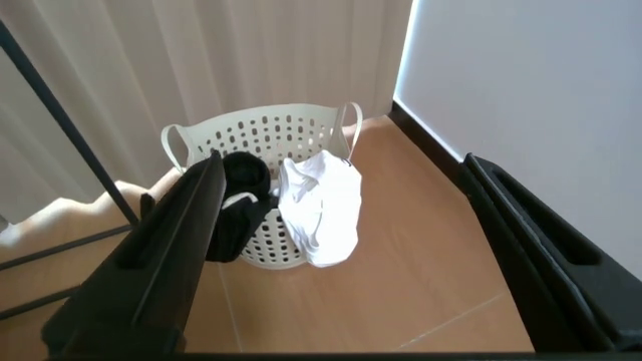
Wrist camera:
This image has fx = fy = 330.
3D distance between the spot at x=518, y=338 and the spot at x=335, y=43:
99.1 cm
the spot at x=331, y=67–the spot at x=343, y=236 distance:
67.8 cm
deeper of the spot at x=295, y=182 and the spot at x=331, y=67:
the spot at x=331, y=67
closest to lens, the spot at x=288, y=309 or the spot at x=335, y=43:
the spot at x=288, y=309
camera proximity the spot at x=343, y=236 vs the spot at x=518, y=338:
the spot at x=343, y=236
distance camera to the spot at x=265, y=217:
68.4 cm
d(the spot at x=265, y=217, the spot at x=295, y=182):
10.2 cm
